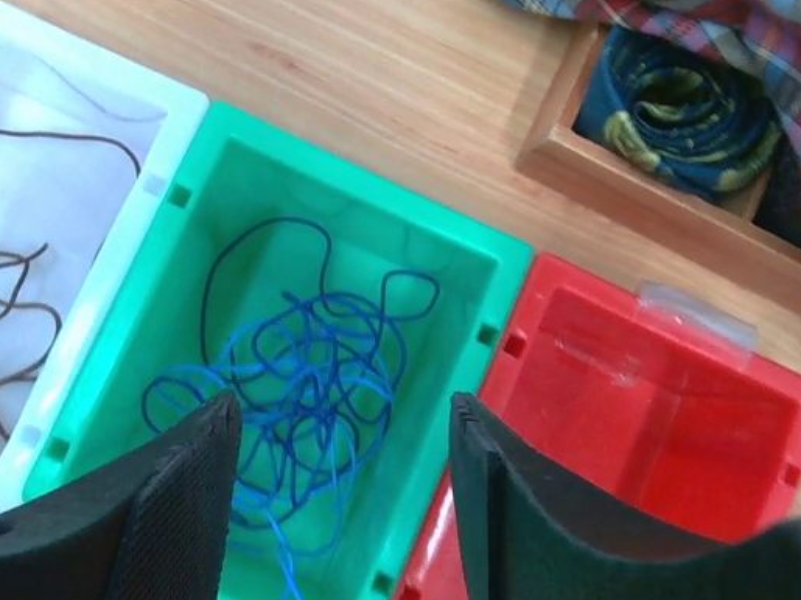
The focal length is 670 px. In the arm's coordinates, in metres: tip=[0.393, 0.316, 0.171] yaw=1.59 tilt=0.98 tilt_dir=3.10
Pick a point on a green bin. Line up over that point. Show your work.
Green bin: at (358, 188)
Going straight down, the gripper lands at: (328, 402)
Error right in the picture ~ 0.006 m
Error up in the picture ~ 0.072 m
Picture right, in the arm's axes = (cos(yaw), sin(yaw)) = (cos(1.59), sin(1.59)) = (-0.019, 1.000)
Picture up, in the arm's axes = (-sin(yaw), cos(yaw)) = (-1.000, -0.019)
Move = error right * picture right + error up * picture up = 0.006 * (-0.019, 1.000) + 0.072 * (-1.000, -0.019) = (-0.072, 0.005) m
Target = tip + move = (0.393, 0.316) + (-0.072, 0.005) = (0.321, 0.321) m
Distance to move = sqrt((-0.072)**2 + 0.005**2) = 0.072 m
Lined up before the move (within 0.02 m)? 0.072 >= 0.02, so no
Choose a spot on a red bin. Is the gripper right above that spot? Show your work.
Red bin: at (654, 403)
Going straight down, the gripper lands at: (328, 402)
Error right in the picture ~ 0.151 m
Error up in the picture ~ 0.000 m
Picture right, in the arm's axes = (cos(yaw), sin(yaw)) = (cos(1.59), sin(1.59)) = (-0.019, 1.000)
Picture up, in the arm's axes = (-sin(yaw), cos(yaw)) = (-1.000, -0.019)
Move = error right * picture right + error up * picture up = 0.151 * (-0.019, 1.000) + 0.000 * (-1.000, -0.019) = (-0.003, 0.151) m
Target = tip + move = (0.393, 0.316) + (-0.003, 0.151) = (0.390, 0.467) m
Distance to move = sqrt((-0.003)**2 + 0.151**2) = 0.151 m
Lined up (within 0.02 m)? 0.151 >= 0.02, so no
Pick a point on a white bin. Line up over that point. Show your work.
White bin: at (17, 61)
Going straight down, the gripper lands at: (328, 402)
Error right in the picture ~ -0.116 m
Error up in the picture ~ 0.121 m
Picture right, in the arm's axes = (cos(yaw), sin(yaw)) = (cos(1.59), sin(1.59)) = (-0.019, 1.000)
Picture up, in the arm's axes = (-sin(yaw), cos(yaw)) = (-1.000, -0.019)
Move = error right * picture right + error up * picture up = -0.116 * (-0.019, 1.000) + 0.121 * (-1.000, -0.019) = (-0.119, -0.118) m
Target = tip + move = (0.393, 0.316) + (-0.119, -0.118) = (0.274, 0.198) m
Distance to move = sqrt((-0.119)**2 + (-0.118)**2) = 0.168 m
Lined up before the move (within 0.02 m)? 0.168 >= 0.02, so no
